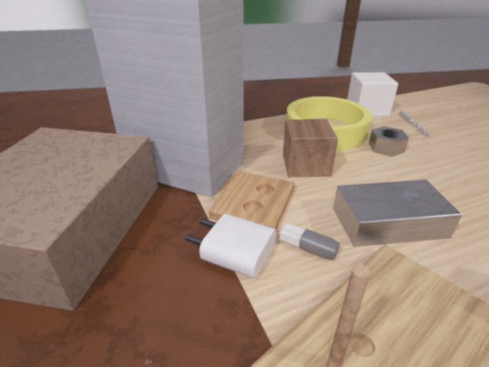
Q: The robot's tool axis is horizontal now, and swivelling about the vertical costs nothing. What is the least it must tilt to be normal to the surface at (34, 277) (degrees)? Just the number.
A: 0
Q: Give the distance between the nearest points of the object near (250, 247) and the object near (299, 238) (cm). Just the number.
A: 0.3
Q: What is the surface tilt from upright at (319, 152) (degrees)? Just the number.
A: 0
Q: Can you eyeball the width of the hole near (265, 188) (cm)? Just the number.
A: 1.5
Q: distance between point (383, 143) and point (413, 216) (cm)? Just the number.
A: 12.8
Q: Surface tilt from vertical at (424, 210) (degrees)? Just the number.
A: 90
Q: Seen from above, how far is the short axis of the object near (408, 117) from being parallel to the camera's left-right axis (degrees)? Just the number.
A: 6
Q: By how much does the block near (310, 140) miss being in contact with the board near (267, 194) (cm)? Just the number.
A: 1.7
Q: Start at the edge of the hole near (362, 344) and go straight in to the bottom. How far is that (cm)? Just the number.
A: 0.4
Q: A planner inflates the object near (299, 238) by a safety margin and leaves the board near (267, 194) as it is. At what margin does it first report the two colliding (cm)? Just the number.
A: 0.6
